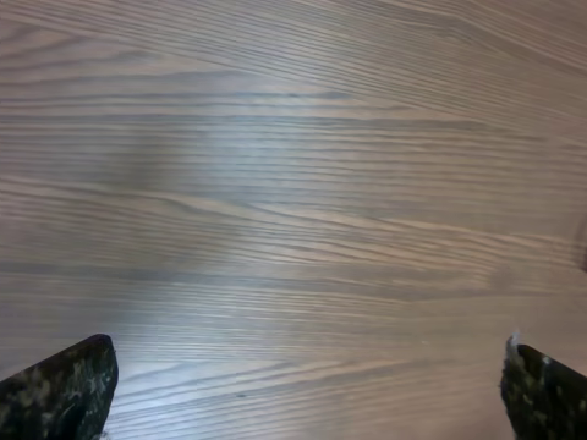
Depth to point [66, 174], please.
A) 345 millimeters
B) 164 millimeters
A
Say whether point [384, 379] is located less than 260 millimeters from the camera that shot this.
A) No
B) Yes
A
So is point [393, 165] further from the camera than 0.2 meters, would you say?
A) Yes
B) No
A
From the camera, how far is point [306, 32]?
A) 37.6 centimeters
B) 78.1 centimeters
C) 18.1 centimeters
A
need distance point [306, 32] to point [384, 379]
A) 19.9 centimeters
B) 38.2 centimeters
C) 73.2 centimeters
B
